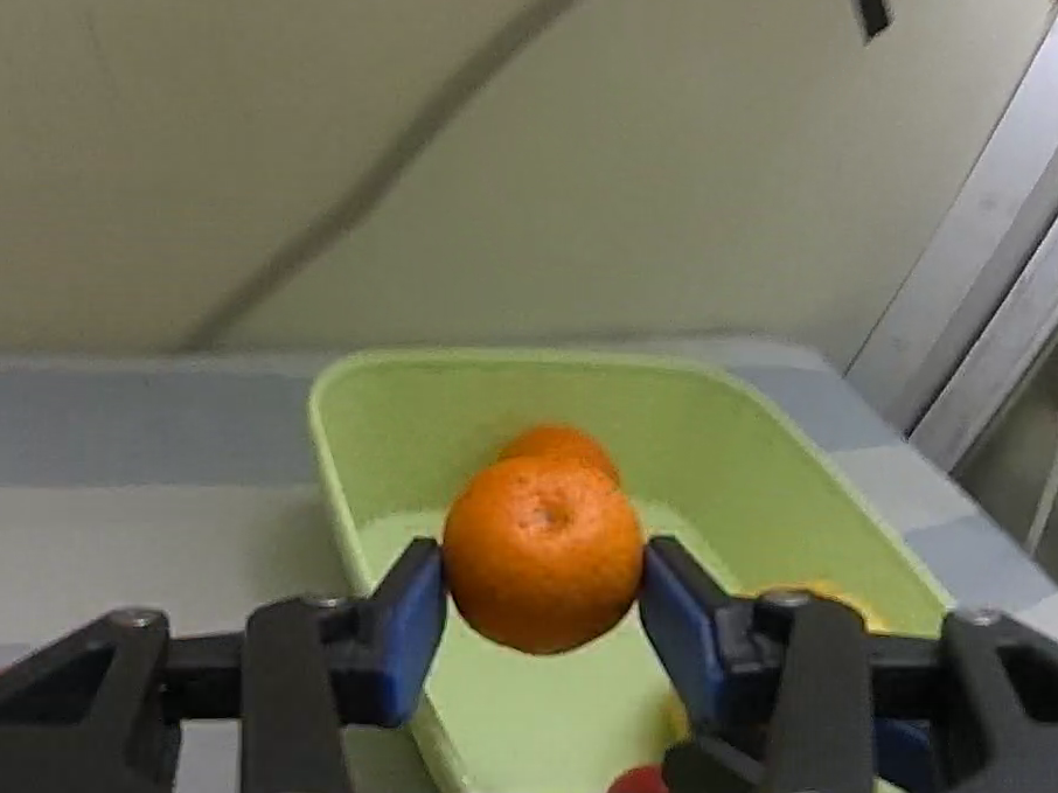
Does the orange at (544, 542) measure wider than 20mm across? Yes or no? yes
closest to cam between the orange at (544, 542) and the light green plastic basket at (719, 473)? orange
